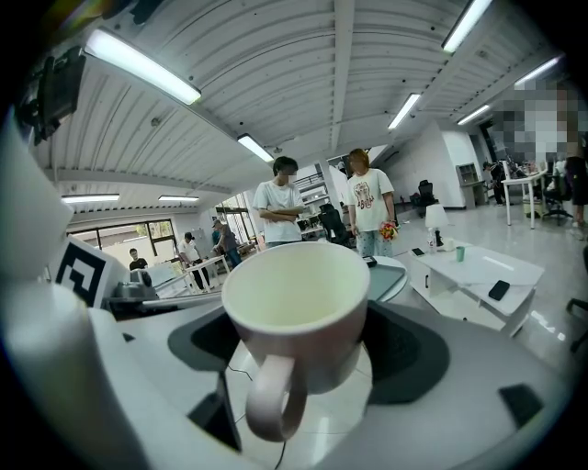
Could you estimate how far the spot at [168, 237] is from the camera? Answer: Somewhere near 3.91 m.
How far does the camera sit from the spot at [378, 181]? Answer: It's 1.25 m away.
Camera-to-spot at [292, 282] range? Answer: The depth is 0.08 m.
